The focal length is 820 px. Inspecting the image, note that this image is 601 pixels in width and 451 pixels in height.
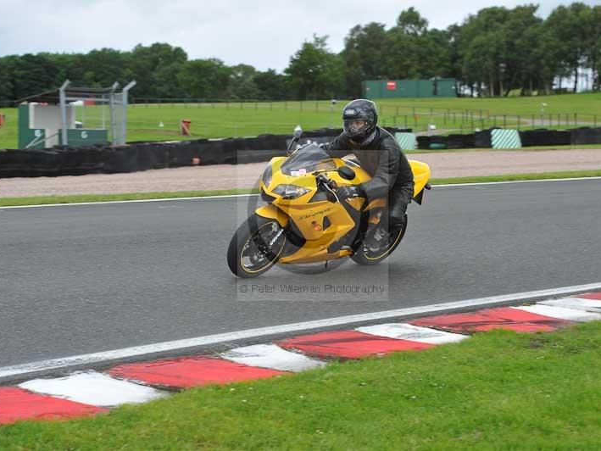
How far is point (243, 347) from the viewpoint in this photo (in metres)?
5.46

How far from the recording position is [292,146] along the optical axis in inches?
308

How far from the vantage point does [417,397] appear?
426 centimetres

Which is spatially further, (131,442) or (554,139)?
(554,139)

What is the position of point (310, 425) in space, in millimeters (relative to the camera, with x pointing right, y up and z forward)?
(48, -941, 3840)

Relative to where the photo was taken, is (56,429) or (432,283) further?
(432,283)

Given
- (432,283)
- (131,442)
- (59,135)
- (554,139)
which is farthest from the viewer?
(554,139)

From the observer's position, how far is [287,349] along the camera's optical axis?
5396 mm

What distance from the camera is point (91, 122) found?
28.8m

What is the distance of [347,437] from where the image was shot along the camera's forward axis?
3.70 m

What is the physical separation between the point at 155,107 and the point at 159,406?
73.5m

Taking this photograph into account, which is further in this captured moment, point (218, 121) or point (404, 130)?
point (218, 121)

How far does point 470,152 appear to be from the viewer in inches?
1139

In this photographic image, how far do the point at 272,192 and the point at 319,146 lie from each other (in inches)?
37.9

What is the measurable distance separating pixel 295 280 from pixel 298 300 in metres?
0.76

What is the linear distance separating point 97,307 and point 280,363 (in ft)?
6.75

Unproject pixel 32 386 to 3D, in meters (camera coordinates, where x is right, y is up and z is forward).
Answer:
(-1.50, -0.90, 4.59)

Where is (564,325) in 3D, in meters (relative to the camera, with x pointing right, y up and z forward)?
(1.95, -0.74, 6.03)

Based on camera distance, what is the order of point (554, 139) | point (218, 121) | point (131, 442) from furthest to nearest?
point (218, 121) > point (554, 139) > point (131, 442)

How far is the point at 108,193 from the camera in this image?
16.5 meters

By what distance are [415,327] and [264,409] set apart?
7.32ft

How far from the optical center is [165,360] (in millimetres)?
5119

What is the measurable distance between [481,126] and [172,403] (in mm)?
51575
